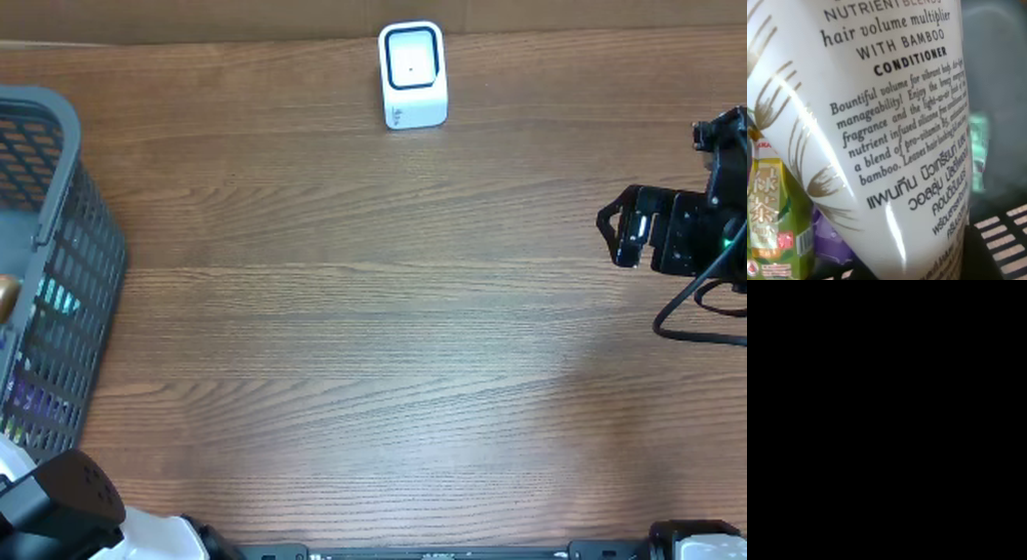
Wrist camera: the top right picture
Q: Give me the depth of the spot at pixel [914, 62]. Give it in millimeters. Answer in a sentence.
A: In camera coordinates, the spot at pixel [914, 62] has a depth of 74 mm.
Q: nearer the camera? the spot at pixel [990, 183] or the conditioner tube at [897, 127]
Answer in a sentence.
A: For the spot at pixel [990, 183] versus the conditioner tube at [897, 127], closer to the camera is the conditioner tube at [897, 127].
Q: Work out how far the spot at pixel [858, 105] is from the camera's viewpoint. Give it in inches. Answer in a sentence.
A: The range from the camera to the spot at pixel [858, 105] is 2.7 in.
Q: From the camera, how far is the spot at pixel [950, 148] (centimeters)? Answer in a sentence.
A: The spot at pixel [950, 148] sits 8.0 cm from the camera.
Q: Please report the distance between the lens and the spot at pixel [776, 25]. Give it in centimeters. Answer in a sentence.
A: The estimated depth of the spot at pixel [776, 25] from the camera is 6.5 cm.
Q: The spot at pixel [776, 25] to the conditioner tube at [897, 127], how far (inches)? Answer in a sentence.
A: From the spot at pixel [776, 25] to the conditioner tube at [897, 127] it is 1.2 in.
